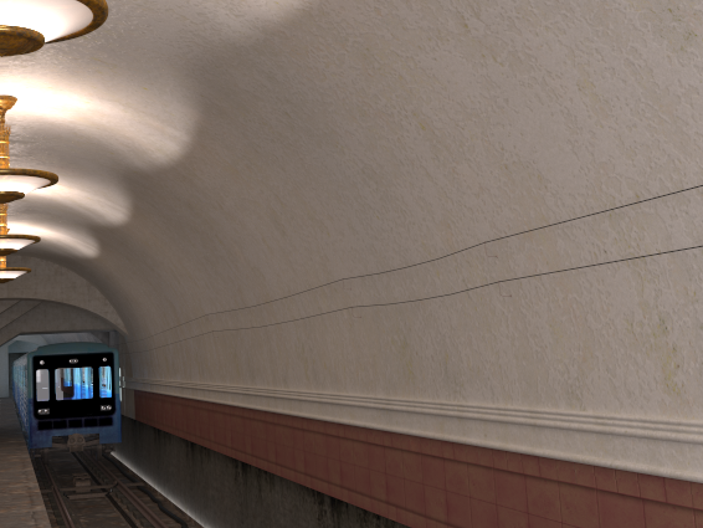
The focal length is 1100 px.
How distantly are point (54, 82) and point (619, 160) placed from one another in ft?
18.7

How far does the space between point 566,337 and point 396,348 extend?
2.55m

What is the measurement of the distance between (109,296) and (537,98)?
62.0 ft

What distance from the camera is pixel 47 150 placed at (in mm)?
11992

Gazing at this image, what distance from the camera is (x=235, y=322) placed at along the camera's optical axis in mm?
13345

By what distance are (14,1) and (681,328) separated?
10.6ft

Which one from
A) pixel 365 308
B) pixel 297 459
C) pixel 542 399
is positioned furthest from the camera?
pixel 297 459

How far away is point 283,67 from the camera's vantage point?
703 centimetres

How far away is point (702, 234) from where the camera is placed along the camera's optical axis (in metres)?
4.61

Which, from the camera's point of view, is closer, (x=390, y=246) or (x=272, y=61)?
(x=272, y=61)

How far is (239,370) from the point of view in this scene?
1373 cm

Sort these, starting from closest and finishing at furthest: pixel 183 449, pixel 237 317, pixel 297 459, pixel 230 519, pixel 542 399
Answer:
pixel 542 399, pixel 297 459, pixel 237 317, pixel 230 519, pixel 183 449

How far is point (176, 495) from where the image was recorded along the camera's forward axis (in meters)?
19.7

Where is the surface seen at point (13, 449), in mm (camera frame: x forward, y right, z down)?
(21438, -6675, 3663)

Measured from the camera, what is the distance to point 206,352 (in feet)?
51.3

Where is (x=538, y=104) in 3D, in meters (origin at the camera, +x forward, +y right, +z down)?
(5.22, 0.87, -0.74)

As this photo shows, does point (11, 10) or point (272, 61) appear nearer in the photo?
point (11, 10)

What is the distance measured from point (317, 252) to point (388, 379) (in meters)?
1.36

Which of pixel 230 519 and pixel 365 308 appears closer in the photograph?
pixel 365 308

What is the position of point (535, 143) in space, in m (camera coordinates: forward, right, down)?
(5.43, 0.89, -0.59)

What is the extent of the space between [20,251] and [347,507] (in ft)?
47.5

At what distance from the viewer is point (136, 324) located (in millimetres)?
22071

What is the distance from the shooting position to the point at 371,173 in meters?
7.35
